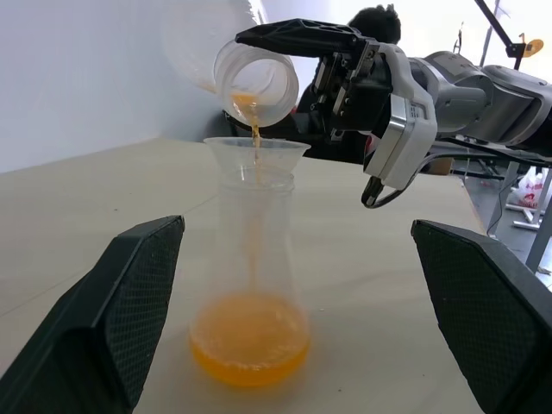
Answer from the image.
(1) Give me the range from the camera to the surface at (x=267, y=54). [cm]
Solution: 21.2 cm
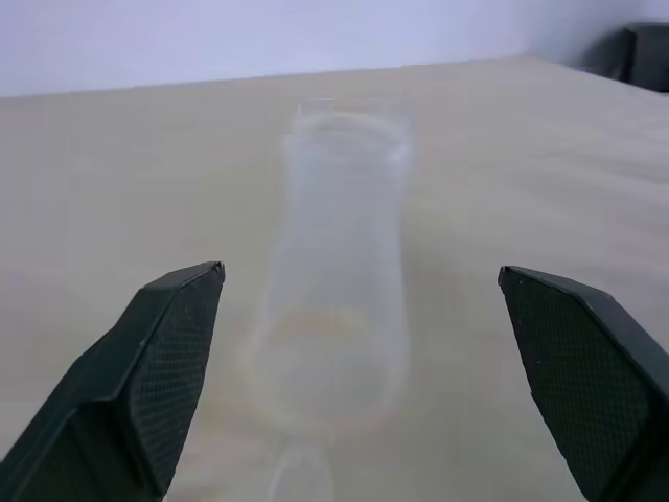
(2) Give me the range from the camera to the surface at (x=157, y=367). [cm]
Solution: 6.4 cm
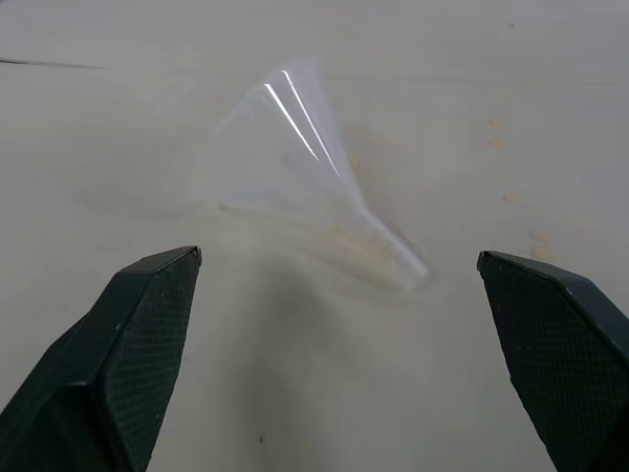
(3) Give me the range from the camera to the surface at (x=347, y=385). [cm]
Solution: 11.5 cm
